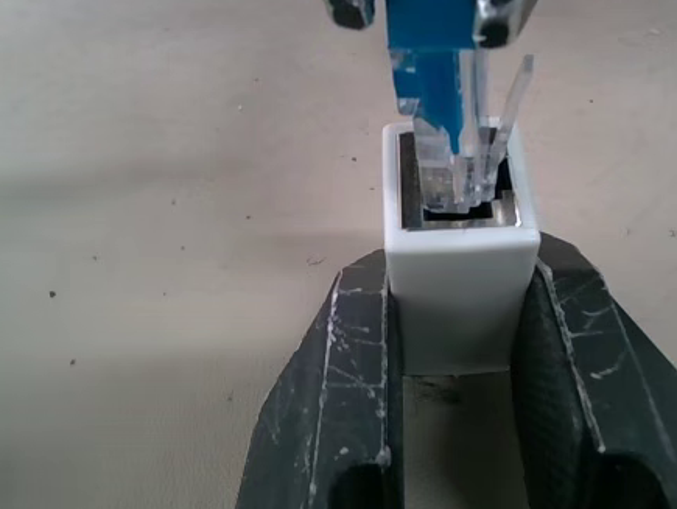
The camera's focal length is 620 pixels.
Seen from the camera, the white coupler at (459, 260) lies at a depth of 7cm.
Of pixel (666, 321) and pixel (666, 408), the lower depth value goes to pixel (666, 408).
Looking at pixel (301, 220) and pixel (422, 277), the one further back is pixel (301, 220).
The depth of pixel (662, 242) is 9cm.
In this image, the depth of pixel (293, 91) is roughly 12cm.
